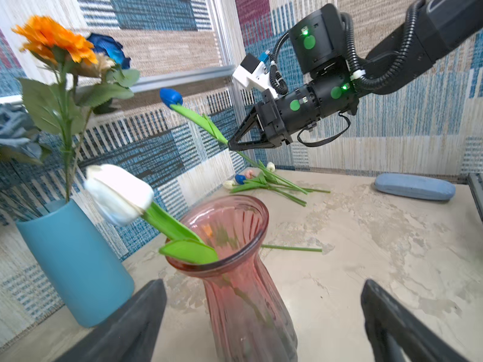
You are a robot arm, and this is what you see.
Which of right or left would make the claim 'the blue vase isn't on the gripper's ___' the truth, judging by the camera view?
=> right
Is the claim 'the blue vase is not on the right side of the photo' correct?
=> yes
